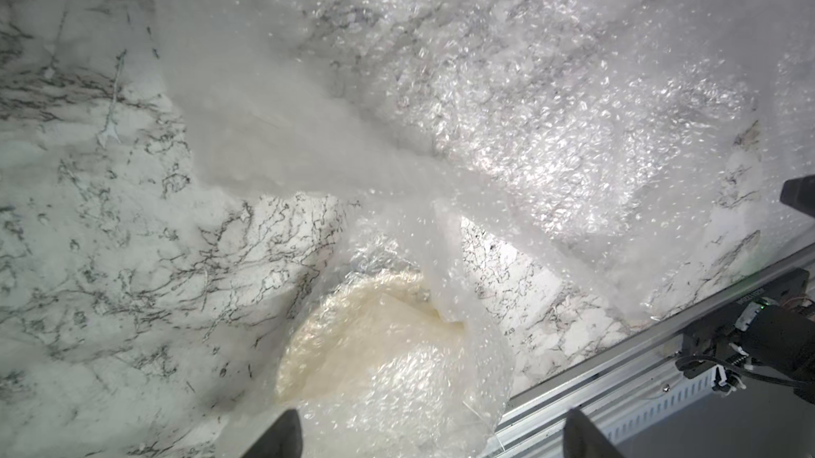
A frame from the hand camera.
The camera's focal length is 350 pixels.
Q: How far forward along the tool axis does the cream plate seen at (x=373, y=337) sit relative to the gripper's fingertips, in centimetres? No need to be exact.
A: 11cm
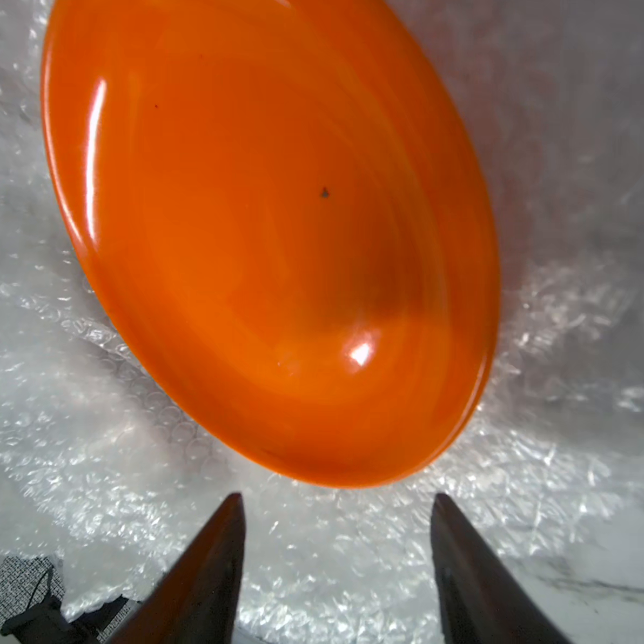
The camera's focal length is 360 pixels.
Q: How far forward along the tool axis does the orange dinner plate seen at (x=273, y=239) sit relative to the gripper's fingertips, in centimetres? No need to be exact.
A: 4cm
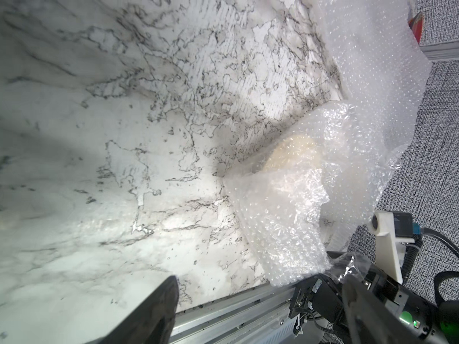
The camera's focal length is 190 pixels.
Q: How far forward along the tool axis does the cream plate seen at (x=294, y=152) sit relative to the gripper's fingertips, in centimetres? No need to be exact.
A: 13cm
